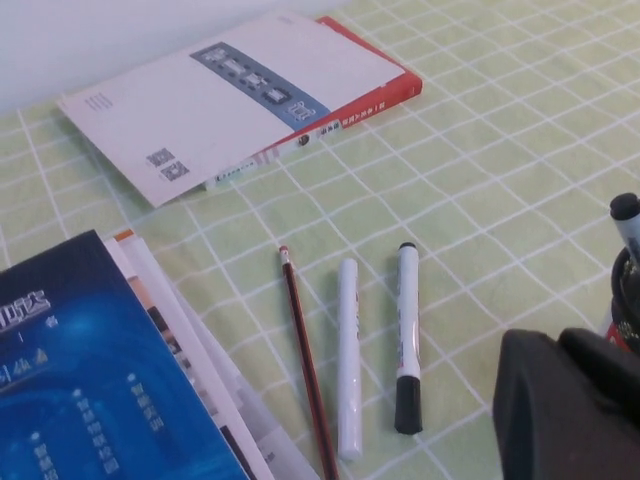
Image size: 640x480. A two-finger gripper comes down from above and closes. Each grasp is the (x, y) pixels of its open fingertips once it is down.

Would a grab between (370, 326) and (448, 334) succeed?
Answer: Yes

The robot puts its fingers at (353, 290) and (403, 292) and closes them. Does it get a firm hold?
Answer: No

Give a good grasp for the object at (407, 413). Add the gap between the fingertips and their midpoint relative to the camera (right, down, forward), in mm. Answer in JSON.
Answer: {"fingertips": [[381, 340], [436, 347]], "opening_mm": 35, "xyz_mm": [62, 64, 400]}

